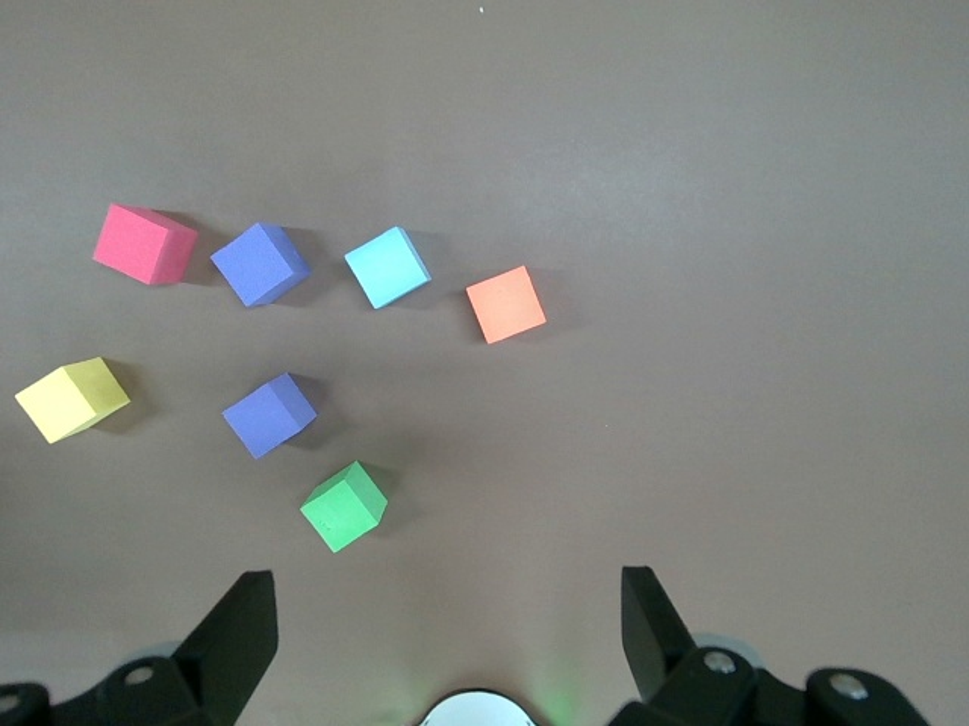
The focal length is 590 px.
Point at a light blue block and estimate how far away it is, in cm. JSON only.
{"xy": [388, 268], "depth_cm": 57.2}
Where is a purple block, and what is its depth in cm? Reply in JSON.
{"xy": [274, 412], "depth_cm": 59.8}
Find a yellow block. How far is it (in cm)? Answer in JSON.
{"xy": [79, 394], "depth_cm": 59.7}
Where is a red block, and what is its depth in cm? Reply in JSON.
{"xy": [146, 245], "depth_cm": 57.0}
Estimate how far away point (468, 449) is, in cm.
66.4
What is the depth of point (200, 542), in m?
0.69
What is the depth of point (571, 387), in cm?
64.9
